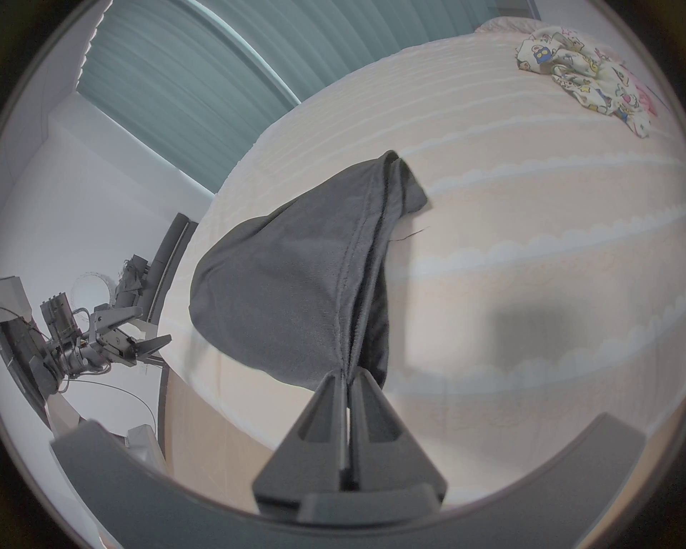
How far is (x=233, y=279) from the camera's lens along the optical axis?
0.20m

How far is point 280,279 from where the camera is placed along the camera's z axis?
0.16m

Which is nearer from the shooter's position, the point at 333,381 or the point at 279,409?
the point at 333,381

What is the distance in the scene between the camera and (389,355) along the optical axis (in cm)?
10.9

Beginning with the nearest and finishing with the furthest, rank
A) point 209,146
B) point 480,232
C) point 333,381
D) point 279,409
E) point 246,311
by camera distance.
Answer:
point 333,381 → point 480,232 → point 279,409 → point 246,311 → point 209,146

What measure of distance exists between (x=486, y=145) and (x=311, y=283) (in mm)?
214

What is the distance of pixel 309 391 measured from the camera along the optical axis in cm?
12.4

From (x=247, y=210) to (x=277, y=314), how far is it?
32.6cm

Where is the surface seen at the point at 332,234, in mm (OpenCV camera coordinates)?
(-8, -32, 147)

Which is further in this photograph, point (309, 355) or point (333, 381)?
point (309, 355)

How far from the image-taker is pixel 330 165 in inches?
10.21

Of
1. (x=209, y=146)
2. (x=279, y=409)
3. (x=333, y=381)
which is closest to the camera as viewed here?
(x=333, y=381)

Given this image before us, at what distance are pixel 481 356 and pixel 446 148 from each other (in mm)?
194

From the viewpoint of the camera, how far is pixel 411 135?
19.2cm

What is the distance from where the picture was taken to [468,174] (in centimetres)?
13.1

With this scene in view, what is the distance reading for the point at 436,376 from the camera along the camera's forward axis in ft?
0.30

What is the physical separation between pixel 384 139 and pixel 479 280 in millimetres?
224

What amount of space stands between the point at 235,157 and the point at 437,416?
2276mm

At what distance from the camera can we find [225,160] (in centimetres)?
156.3

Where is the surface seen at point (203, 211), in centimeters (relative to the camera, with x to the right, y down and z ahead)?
(-168.3, -76.2, 184.9)

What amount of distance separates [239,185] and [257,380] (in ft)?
2.11

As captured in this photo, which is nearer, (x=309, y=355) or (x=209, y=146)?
(x=309, y=355)

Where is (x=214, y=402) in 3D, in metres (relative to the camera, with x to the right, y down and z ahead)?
(-0.171, 0.171, 0.186)
